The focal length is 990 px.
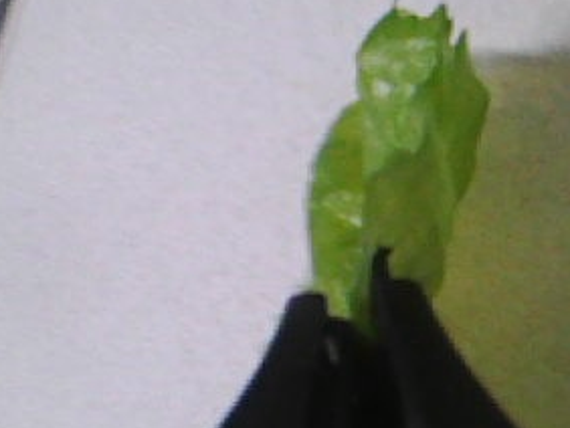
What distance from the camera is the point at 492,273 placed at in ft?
0.628

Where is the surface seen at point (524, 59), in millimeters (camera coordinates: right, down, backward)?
(49, -31, -197)

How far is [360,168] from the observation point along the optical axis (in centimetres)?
14.9

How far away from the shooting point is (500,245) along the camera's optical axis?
0.628ft

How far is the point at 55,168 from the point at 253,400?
22.5cm

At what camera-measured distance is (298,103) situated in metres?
0.241

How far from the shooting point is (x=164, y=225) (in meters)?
0.265

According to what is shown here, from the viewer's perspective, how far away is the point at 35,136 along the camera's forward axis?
0.316 m

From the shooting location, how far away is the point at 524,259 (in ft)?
0.614

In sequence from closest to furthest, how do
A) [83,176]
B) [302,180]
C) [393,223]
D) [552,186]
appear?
1. [393,223]
2. [552,186]
3. [302,180]
4. [83,176]

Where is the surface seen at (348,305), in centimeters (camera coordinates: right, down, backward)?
(0.7, 1.0, -11.1)

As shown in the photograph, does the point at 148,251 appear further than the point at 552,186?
Yes

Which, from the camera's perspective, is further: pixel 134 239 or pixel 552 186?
pixel 134 239

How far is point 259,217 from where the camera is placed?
0.792 ft

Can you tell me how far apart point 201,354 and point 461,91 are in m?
0.125

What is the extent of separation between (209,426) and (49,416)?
6.1cm

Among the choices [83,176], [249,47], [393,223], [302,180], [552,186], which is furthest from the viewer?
[83,176]

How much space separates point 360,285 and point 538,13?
10.5cm

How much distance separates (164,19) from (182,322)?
0.292 feet

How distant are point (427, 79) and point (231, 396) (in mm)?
121

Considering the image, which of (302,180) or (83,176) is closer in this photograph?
(302,180)

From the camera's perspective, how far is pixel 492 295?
19.0 centimetres

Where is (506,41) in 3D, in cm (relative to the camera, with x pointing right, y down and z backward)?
(4.6, -3.6, -20.2)
